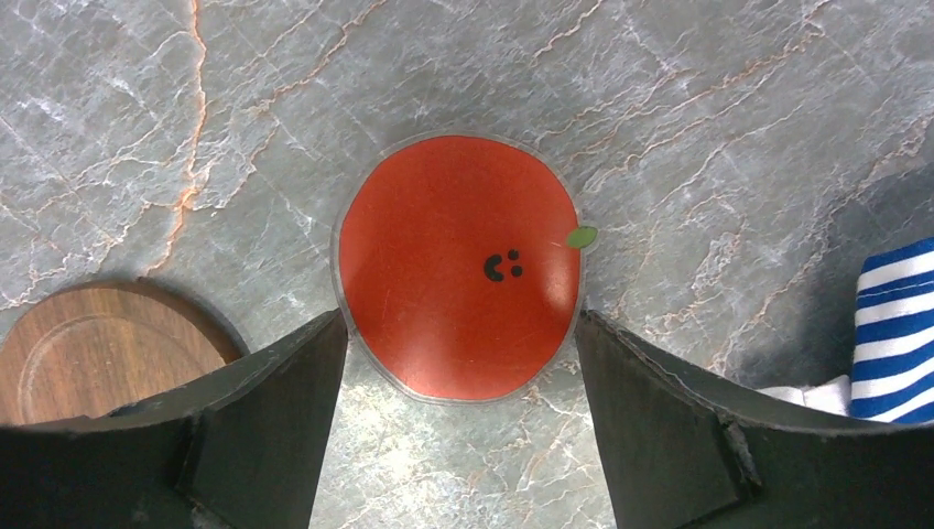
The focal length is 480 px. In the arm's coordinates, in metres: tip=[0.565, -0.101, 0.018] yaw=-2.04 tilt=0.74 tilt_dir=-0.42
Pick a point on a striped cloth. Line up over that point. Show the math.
Striped cloth: pixel (893, 355)
Where the gripper would land: (459, 319)
Error right in the image ≈ 0.119 m
Error up in the image ≈ -0.005 m
Image right, in the arm's axes = (cos(yaw), sin(yaw)) = (cos(-2.04), sin(-2.04)) = (-0.452, -0.892)
Image up, in the arm's axes = (-sin(yaw), cos(yaw)) = (0.892, -0.452)
Move = error right × image right + error up × image up = 0.119 × (-0.452, -0.892) + (-0.005) × (0.892, -0.452) = (-0.058, -0.104) m
Target = tip + move = (0.565, -0.101) + (-0.058, -0.104) = (0.507, -0.205) m
Distance to move = √((-0.058)² + (-0.104)²) = 0.119 m
Lined up before the move (within 0.02 m)? 0.119 ≥ 0.02, so no
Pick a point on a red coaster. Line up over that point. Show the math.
Red coaster: pixel (458, 267)
Where the gripper would land: (459, 319)
Error right in the image ≈ -0.001 m
Error up in the image ≈ 0.017 m
Image right, in the arm's axes = (cos(yaw), sin(yaw)) = (cos(-2.04), sin(-2.04)) = (-0.452, -0.892)
Image up, in the arm's axes = (-sin(yaw), cos(yaw)) = (0.892, -0.452)
Move = error right × image right + error up × image up = -0.001 × (-0.452, -0.892) + 0.017 × (0.892, -0.452) = (0.016, -0.007) m
Target = tip + move = (0.565, -0.101) + (0.016, -0.007) = (0.581, -0.108) m
Distance to move = √(0.016² + (-0.007)²) = 0.017 m
Lined up before the move (within 0.02 m)? 0.017 < 0.02, so yes
